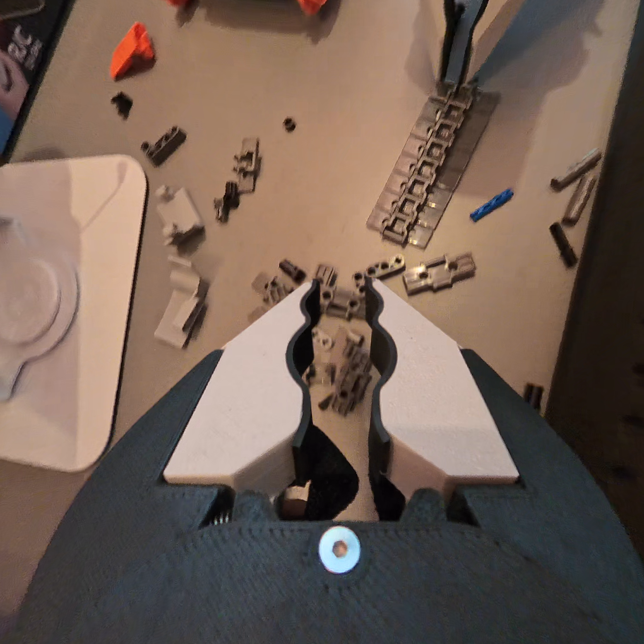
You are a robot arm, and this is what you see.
(1) What's farther from the viewpoint: the spot at [120, 18] or the spot at [585, 192]?
Solution: The spot at [120, 18].
(2) If you stretched a string from the spot at [272, 8] straight to the spot at [76, 137], how long would it be?
Solution: 18.1 centimetres.
(3) how far is the spot at [22, 593] from the spot at [120, 18] in real life
Solution: 43.2 centimetres.
(4) Depth estimate for the spot at [76, 137], please.
Solution: 27.8 centimetres.
